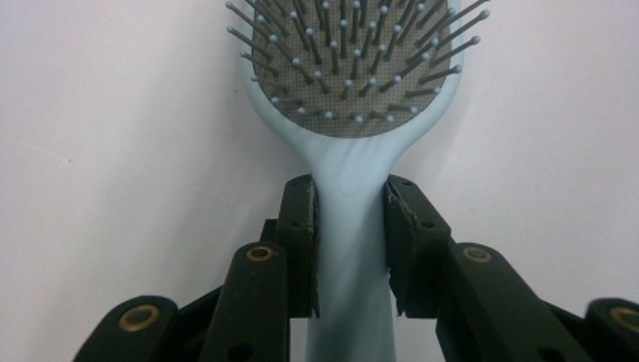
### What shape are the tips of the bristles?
Small round balls

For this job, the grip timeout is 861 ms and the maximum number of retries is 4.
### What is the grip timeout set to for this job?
The grip timeout is set to 861 ms.

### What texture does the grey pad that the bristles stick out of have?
A fine woven mesh

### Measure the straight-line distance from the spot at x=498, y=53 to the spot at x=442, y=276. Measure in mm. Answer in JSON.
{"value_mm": 103}

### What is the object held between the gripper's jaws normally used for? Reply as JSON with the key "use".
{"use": "brushing and detangling hair"}

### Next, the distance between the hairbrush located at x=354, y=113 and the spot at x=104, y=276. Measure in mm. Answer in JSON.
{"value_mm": 118}

